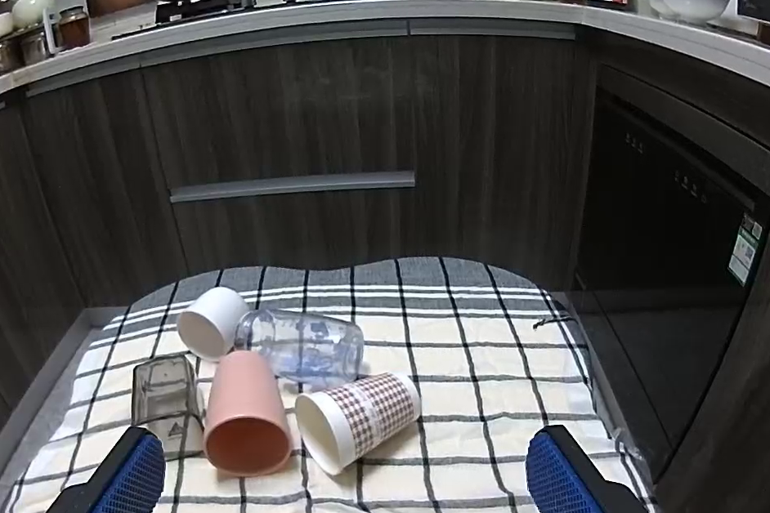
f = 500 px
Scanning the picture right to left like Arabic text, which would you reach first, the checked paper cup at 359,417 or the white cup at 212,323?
The checked paper cup.
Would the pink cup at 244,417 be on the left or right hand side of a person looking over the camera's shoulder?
Left.
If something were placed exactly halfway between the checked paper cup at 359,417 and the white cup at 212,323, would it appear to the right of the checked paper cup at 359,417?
No.
